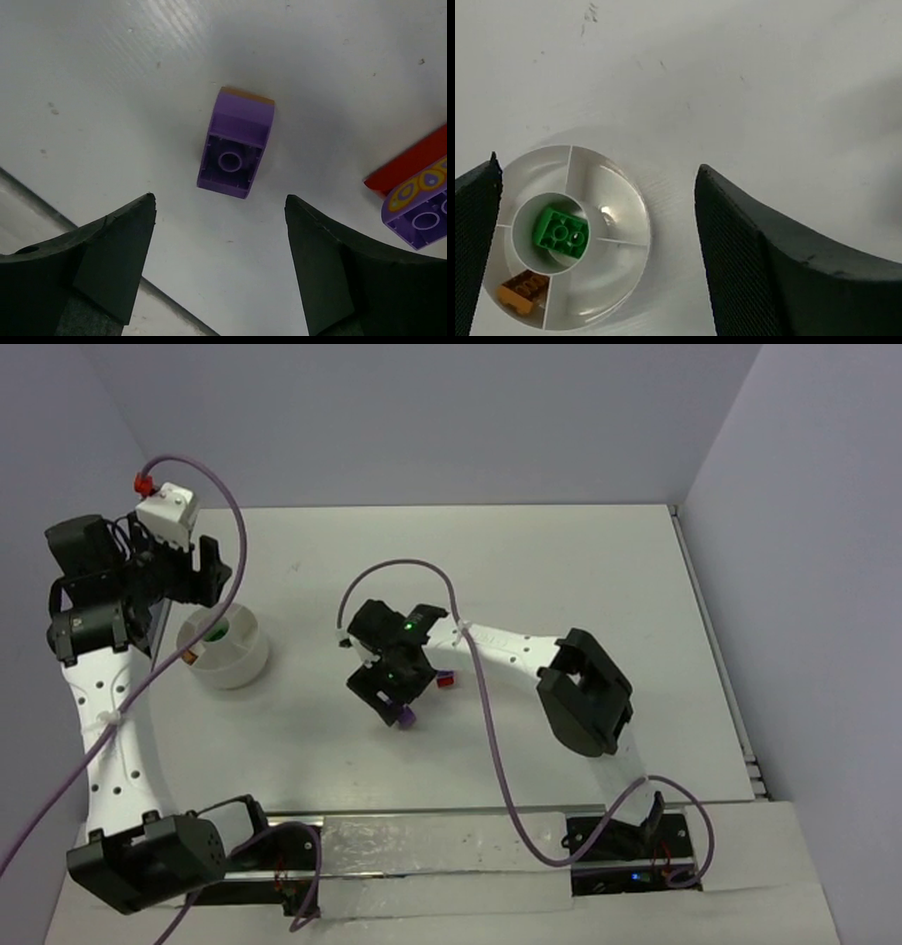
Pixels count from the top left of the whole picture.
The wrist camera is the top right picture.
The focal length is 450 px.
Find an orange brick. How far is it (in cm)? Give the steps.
Position in the image: (523, 290)
Opposite edges: (507, 281), (543, 302)
Size in pixels = sqrt((543 - 507)^2 + (302 - 281)^2) = 42 px
True size ≈ 3.6 cm
Distance from the camera = focal length * true size / size in pixels = 450 * 3.6 / 42 = 38.6 cm
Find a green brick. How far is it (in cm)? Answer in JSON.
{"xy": [560, 231], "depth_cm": 38.8}
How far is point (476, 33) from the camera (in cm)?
53.3
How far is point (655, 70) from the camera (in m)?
0.490
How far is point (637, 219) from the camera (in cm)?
43.2
